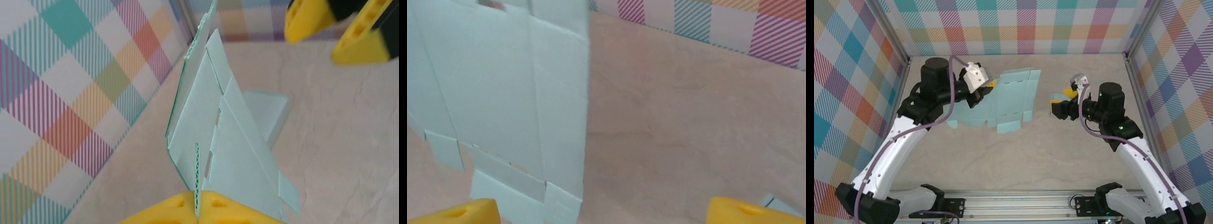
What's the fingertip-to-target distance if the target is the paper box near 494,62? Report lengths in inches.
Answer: 5.1in
